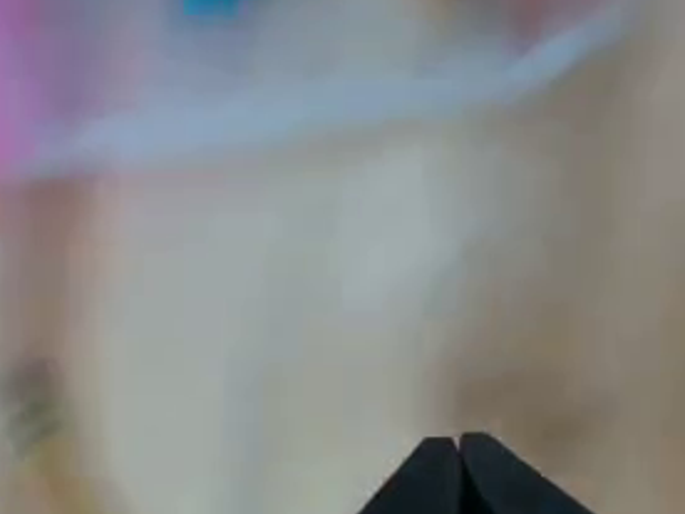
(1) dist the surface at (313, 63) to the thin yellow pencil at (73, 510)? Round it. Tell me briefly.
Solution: 0.13 m
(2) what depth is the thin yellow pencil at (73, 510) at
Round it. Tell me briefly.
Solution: Maybe 0.22 m.
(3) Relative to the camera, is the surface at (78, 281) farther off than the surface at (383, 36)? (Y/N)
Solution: Y
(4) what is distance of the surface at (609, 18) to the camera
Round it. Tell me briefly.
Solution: The surface at (609, 18) sits about 0.16 m away.
